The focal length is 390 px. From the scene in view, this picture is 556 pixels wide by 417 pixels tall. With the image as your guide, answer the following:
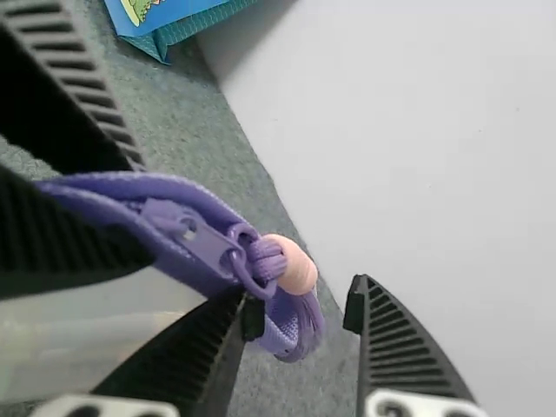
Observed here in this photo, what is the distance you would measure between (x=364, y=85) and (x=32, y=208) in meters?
0.46

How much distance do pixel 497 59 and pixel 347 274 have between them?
0.29 metres

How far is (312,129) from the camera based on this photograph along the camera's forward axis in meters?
0.52

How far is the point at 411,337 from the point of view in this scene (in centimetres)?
9.5

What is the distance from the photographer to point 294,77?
0.53 meters

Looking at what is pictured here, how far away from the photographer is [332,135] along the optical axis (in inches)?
19.81

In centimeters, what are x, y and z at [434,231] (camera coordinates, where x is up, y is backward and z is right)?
(-2.5, -43.5, 16.4)

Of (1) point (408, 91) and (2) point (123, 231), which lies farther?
(1) point (408, 91)

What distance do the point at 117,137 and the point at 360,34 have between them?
1.488 feet

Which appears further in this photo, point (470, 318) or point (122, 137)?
point (470, 318)

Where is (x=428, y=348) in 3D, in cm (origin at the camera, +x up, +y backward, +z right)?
(-3.2, -9.0, 3.3)

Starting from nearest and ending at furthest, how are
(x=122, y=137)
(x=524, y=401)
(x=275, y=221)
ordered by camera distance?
(x=122, y=137)
(x=524, y=401)
(x=275, y=221)

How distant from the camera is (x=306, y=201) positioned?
0.53 meters

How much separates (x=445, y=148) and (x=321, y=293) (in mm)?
229

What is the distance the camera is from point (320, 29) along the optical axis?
1.648 ft

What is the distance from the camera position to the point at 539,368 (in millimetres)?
385

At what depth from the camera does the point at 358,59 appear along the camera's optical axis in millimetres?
474

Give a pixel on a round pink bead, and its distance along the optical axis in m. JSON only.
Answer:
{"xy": [291, 270], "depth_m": 0.127}
